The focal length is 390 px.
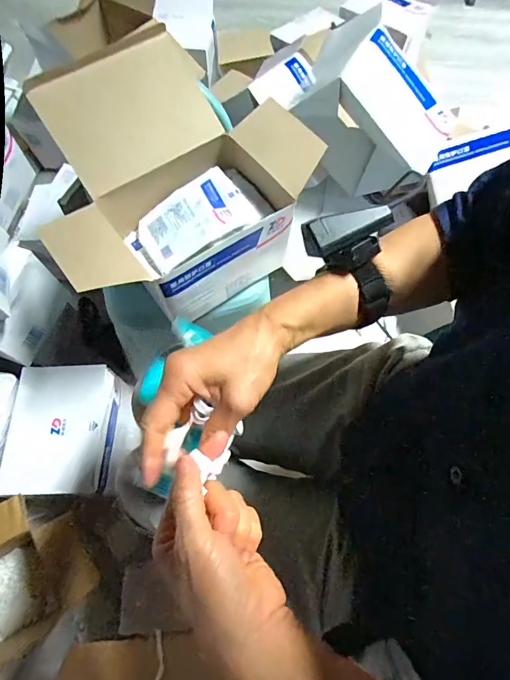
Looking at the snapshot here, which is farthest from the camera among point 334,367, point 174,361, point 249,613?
point 334,367

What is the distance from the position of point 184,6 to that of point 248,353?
119.3cm

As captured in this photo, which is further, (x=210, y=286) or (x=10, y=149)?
(x=10, y=149)

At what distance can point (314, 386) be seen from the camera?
18.42 inches

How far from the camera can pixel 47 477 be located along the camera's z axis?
0.745 m

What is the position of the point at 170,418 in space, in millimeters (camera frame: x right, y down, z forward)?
(-62, 58, 287)

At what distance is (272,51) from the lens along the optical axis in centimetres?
110.9

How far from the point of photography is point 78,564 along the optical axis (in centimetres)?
72.3

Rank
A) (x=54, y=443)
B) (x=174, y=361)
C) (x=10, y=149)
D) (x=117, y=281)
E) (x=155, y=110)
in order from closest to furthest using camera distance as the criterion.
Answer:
(x=174, y=361)
(x=117, y=281)
(x=155, y=110)
(x=54, y=443)
(x=10, y=149)

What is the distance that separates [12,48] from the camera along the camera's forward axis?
1.168m

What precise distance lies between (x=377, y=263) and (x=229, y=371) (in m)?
0.154

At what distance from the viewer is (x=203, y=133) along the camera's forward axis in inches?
25.73

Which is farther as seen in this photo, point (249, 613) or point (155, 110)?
point (155, 110)

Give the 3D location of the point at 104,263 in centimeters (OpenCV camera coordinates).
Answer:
(-21.8, -11.0, 55.9)

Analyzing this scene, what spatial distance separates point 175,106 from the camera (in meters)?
0.623

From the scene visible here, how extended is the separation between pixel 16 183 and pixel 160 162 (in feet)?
1.972

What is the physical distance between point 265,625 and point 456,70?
168.3 centimetres

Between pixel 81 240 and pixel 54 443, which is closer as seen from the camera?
pixel 81 240

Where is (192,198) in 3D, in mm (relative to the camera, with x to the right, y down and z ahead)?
(-109, -245, 672)

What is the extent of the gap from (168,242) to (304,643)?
1.904 ft

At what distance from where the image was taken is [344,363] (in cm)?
46.7

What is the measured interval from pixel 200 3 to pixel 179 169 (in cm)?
73.0

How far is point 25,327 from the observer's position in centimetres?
77.5
